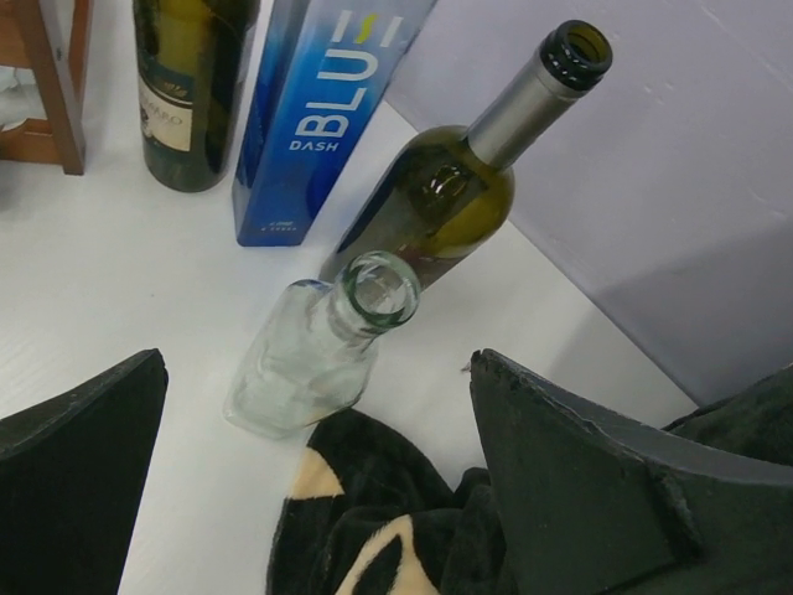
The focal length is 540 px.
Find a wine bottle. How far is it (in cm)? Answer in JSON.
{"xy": [191, 31], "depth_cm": 30.6}
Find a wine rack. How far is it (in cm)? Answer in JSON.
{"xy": [5, 34], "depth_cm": 31.1}
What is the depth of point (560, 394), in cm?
10.8
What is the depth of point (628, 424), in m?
0.09
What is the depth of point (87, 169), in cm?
44.7
